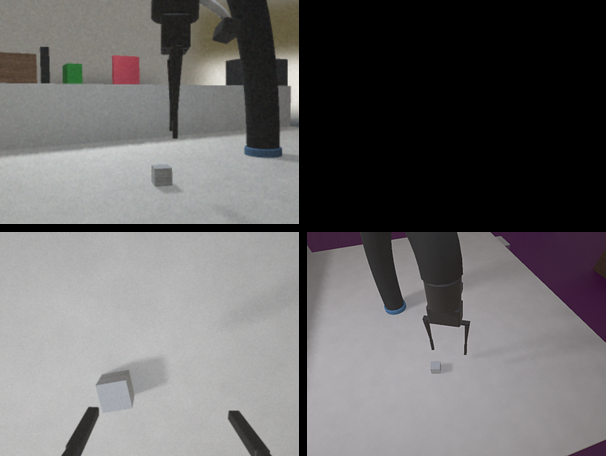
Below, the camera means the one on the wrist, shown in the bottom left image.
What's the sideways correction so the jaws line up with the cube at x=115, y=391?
Roughly 4.3 cm left.
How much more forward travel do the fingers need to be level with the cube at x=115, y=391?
It's 6.0 cm.
